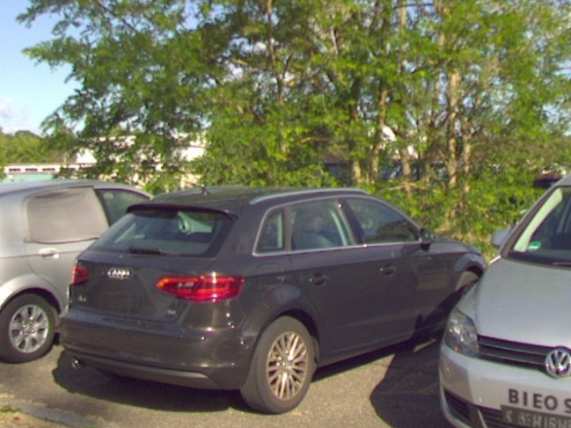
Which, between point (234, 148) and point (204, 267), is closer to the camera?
point (204, 267)

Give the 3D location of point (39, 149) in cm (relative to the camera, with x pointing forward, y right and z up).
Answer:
(1344, -378, 96)

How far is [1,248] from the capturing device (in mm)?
7235

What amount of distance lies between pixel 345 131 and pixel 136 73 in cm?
449

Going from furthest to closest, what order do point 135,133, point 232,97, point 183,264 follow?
point 135,133
point 232,97
point 183,264

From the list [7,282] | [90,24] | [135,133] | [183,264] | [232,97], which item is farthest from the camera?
[135,133]

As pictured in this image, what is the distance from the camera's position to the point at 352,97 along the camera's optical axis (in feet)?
44.3

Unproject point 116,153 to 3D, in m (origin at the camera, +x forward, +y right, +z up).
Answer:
(12.36, -2.38, 0.84)

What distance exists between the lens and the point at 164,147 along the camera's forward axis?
11.1 m

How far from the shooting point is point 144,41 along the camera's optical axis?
11478 mm

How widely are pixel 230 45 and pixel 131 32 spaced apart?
276 centimetres

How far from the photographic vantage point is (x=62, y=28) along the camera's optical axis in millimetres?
12276

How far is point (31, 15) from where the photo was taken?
37.2ft

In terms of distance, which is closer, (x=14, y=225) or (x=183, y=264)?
(x=183, y=264)

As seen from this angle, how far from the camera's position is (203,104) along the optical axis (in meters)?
10.8

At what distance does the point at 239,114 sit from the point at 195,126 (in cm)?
75

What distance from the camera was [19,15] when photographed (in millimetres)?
11381

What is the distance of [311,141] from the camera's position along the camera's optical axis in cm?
1248

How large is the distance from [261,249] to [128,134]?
23.7 ft

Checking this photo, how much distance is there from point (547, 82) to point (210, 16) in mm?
5116

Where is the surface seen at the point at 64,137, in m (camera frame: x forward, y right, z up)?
(12.83, -3.24, 1.09)

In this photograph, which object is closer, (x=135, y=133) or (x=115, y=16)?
(x=115, y=16)

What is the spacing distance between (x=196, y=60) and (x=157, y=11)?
2.79 feet
